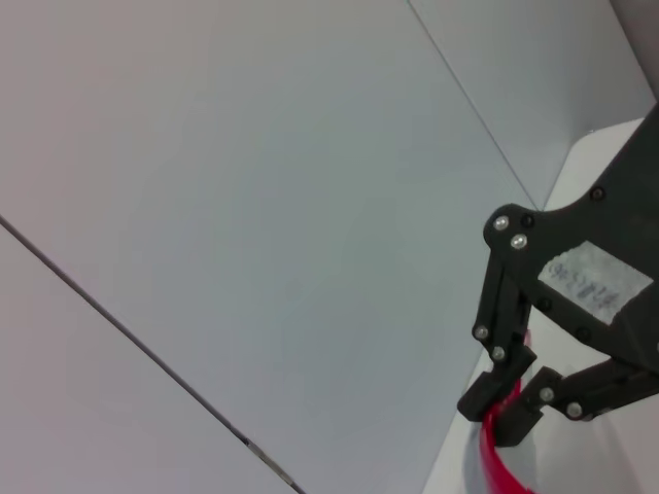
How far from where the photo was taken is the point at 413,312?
0.555 meters

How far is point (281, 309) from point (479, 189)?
0.299 metres

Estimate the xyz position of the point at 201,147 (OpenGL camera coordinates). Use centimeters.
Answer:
(-8.1, 6.8, -41.9)

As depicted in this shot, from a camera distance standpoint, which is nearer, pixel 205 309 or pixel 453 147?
pixel 205 309

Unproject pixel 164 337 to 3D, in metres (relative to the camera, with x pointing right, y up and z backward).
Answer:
(-0.097, -0.054, -0.385)

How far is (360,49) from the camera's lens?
1.801 feet

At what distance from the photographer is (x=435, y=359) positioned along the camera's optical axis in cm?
56.7

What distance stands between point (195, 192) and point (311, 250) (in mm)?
107

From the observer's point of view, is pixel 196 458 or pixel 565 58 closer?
pixel 196 458

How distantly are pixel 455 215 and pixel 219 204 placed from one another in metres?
0.279

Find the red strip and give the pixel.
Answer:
(499, 464)

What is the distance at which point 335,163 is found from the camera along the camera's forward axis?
509mm

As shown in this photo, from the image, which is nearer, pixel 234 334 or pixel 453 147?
pixel 234 334

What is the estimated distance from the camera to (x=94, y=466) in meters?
0.347

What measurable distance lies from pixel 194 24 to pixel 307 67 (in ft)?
0.341

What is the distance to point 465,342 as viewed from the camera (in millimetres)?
604

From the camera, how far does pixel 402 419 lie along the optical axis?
0.526 metres

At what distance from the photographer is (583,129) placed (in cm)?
83.3
